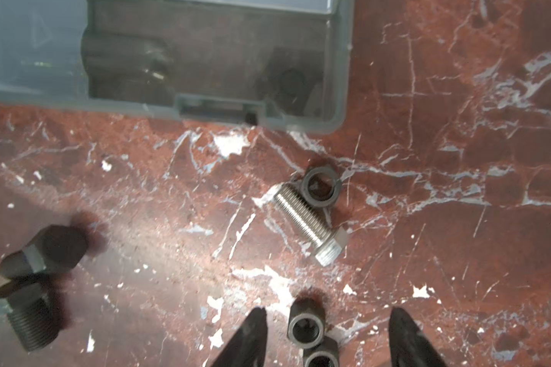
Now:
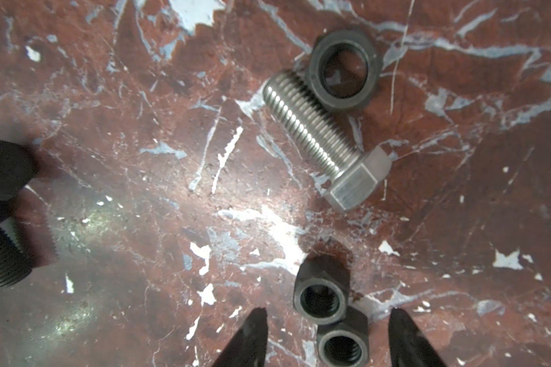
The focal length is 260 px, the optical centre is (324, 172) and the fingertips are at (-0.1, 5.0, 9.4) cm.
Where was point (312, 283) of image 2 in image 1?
[301, 317]
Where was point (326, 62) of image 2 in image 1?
[311, 179]
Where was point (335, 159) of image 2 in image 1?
[317, 235]
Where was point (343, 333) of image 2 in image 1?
[322, 353]
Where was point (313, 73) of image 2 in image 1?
[304, 187]
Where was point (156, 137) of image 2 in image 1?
[192, 221]
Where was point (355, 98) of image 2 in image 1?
[328, 201]
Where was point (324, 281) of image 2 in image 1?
[309, 315]
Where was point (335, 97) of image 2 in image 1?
[317, 200]
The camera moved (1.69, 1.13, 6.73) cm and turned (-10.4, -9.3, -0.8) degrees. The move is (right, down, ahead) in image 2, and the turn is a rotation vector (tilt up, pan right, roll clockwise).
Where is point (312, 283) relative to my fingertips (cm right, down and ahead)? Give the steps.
In image 1: (301, 317)
Lens distortion: small
Corrected for the turn = (301, 317) rotated by (10.4, 9.3, 0.8) degrees = (342, 260)
Parallax in x = 342 - 312 = 30 px
Pixels from centre = 342 - 324 = 18 px
Depth = (focal length * move right - pixels from centre * move ahead) / parallax = (260 * 1.69 - 18 * 6.73) / 30 = (439.4 - 121.14) / 30 = 318.26 / 30 = 10.6 cm
Right of the camera ≈ -0.5 cm
Down from the camera ≈ 4.2 cm
Offset = (right, down, depth) - fingertips = (-0.5, 4.2, 10.6) - (-0.1, 5.0, 9.4) = (-0.4, -0.8, 1.2) cm
Would the fingertips close on that exact spot? maybe
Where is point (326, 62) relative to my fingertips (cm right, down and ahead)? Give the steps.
In image 1: (311, 179)
Lens distortion: small, but non-square pixels can throw off triangulation
Estimated depth ≈ 9.0 cm
Right of the camera ≈ 0.1 cm
Down from the camera ≈ -3.6 cm
Offset = (right, down, depth) - fingertips = (0.1, -3.6, 9.0) - (-0.1, 5.0, 9.4) = (0.2, -8.6, -0.4) cm
Would the fingertips close on that exact spot? no
